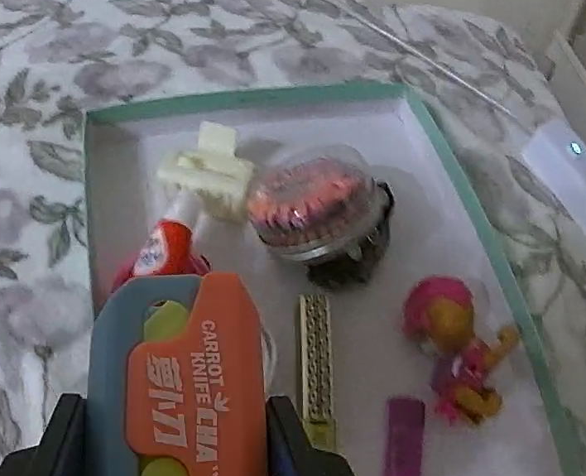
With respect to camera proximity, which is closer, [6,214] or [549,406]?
[549,406]

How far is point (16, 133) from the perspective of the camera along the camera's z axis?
32.7 centimetres

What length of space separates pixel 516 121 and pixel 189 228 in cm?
32.4

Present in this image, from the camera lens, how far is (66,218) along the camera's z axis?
0.294 metres

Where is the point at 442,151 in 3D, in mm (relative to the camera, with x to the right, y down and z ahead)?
(106, -60, 345)

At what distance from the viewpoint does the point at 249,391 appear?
4.39 inches

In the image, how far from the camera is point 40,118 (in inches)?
13.28

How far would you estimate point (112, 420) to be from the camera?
0.099m

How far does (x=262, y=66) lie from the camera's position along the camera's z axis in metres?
0.400

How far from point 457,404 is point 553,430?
6.7 centimetres

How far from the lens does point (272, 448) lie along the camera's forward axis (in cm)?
10.8

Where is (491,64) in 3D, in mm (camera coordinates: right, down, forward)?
(209, -174, 472)

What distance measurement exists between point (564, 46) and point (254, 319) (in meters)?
0.601

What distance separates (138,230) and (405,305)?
0.162m

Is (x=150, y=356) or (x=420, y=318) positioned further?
(x=420, y=318)

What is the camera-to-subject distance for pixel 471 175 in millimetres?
373

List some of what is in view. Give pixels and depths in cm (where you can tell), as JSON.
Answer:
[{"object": "tray", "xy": [533, 345], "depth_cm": 27.0}, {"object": "cream hair clip", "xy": [210, 175], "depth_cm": 28.8}, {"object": "round clear-domed case", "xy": [318, 204]}, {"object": "red tube", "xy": [165, 254], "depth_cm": 24.7}]

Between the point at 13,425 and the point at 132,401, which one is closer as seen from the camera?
the point at 132,401
